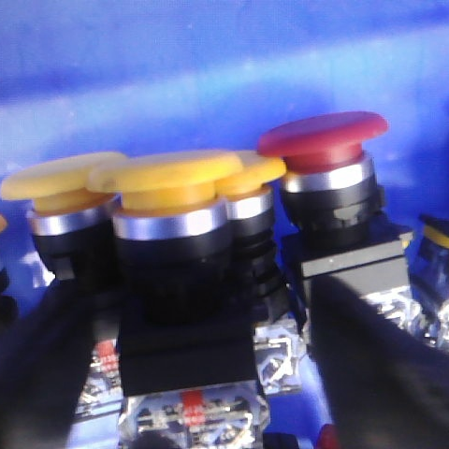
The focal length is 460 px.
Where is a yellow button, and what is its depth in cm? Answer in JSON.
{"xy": [169, 180], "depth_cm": 10.0}
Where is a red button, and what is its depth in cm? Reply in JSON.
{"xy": [319, 144], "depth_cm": 12.9}
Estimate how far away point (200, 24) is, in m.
0.157
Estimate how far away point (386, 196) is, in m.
0.165
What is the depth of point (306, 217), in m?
0.140
